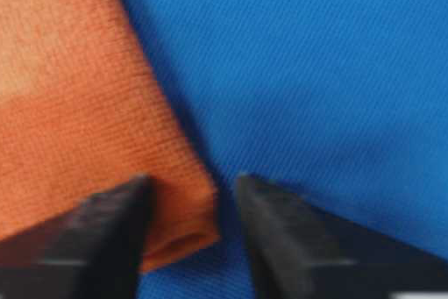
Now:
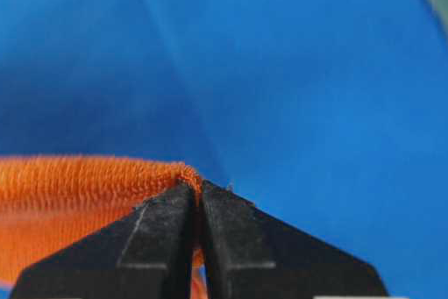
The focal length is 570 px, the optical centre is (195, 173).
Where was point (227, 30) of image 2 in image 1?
out of view
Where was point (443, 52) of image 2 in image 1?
out of view
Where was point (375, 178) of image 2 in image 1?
out of view
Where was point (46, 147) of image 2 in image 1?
out of view
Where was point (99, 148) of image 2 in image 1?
out of view
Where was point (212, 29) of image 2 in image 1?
out of view
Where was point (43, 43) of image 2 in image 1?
out of view
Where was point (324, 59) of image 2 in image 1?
out of view
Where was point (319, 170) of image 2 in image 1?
out of view
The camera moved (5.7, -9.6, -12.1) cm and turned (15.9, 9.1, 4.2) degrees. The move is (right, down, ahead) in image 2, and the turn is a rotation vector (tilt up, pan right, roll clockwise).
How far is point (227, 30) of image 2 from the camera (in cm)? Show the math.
Same point in image 1: out of view, so can't triangulate
Estimated depth ≈ 35.5 cm
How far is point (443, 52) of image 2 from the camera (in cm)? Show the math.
Same point in image 1: out of view, so can't triangulate
Estimated depth ≈ 35.3 cm
